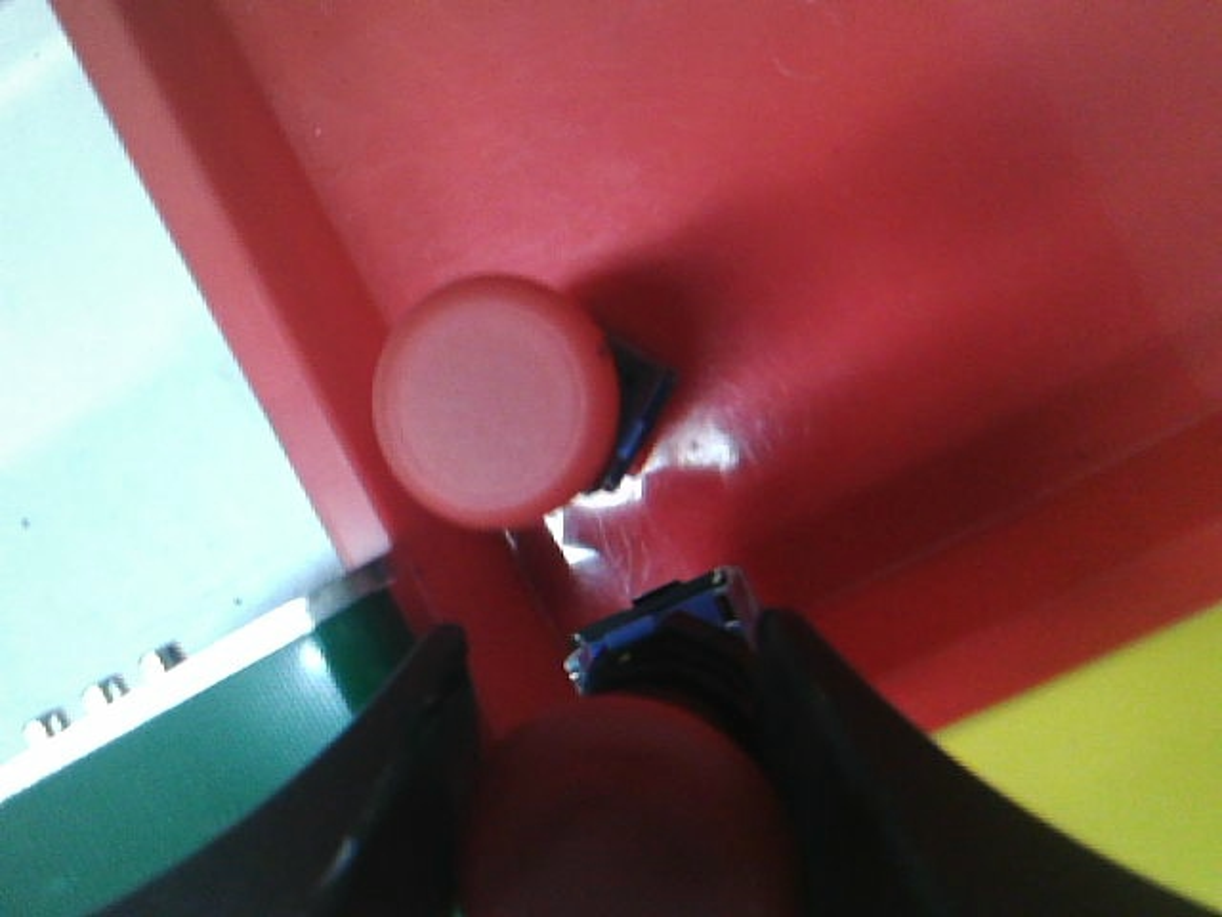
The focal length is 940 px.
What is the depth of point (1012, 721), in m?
0.204
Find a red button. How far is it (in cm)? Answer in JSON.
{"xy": [493, 383], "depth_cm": 14.1}
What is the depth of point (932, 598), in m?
0.188
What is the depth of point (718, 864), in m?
0.086
